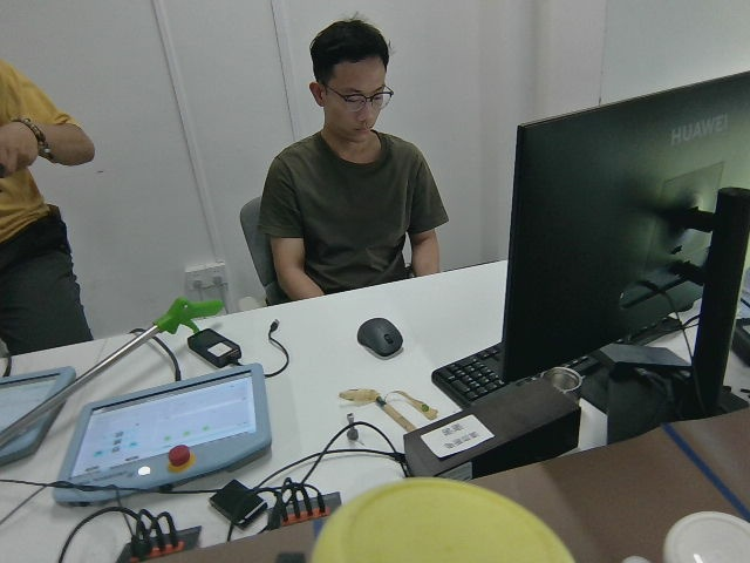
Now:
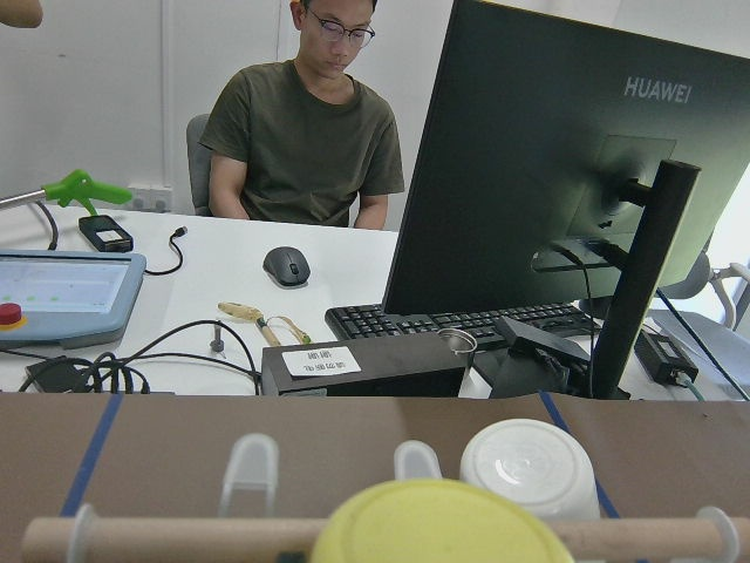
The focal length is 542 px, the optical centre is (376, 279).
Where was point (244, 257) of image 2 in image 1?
[338, 336]
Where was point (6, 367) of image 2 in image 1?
[192, 502]
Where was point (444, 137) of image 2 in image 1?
[529, 233]
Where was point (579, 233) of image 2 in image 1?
[655, 265]
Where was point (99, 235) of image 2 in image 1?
[210, 351]
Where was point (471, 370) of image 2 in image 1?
[581, 400]
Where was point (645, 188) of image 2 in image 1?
[707, 214]
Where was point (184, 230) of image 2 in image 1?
[276, 323]
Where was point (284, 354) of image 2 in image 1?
[423, 437]
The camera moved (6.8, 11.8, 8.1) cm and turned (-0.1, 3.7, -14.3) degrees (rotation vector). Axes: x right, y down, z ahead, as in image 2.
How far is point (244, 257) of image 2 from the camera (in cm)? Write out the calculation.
Match in image 1: (338, 336)
Lens distortion: small
With the camera's turn undone = (338, 336) rotated by (0.1, -3.7, 14.3) degrees = (290, 320)
Parallax in y = 320 - 257 = 63 px
Pixels from centre = 320 - 279 = 41 px
Depth = (focal length * move down - pixels from centre * move ahead) / parallax = (542 * 11.8 - 41 * 8.1) / 63 = (6395.6 - 332.1) / 63 = 6063.5 / 63 = 96.2 cm
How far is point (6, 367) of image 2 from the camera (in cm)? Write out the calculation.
Match in image 1: (192, 502)
Lens distortion: small
With the camera's turn undone = (192, 502) rotated by (0.1, -3.7, 14.3) degrees = (101, 449)
Parallax in x = 101 - 6 = 95 px
Pixels from centre = 101 - 376 = -275 px
Depth = (focal length * move right - pixels from centre * move ahead) / parallax = (542 * 6.8 - (-275) * 8.1) / 95 = (3685.6 - (-2227.5)) / 95 = 5913.1 / 95 = 62.2 cm
